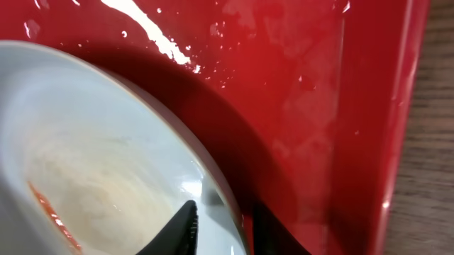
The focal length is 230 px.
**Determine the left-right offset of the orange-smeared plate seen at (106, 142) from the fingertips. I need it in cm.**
5.1 cm to the left

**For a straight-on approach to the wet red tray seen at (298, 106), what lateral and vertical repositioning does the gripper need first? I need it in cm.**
2.5 cm to the right, 4.5 cm up

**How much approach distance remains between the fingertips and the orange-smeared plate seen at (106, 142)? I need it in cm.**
About 1.6 cm

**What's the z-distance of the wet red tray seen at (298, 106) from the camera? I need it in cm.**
About 7.8 cm

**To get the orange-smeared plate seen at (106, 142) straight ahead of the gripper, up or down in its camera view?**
Up

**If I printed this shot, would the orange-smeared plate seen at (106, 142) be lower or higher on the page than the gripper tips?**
Higher

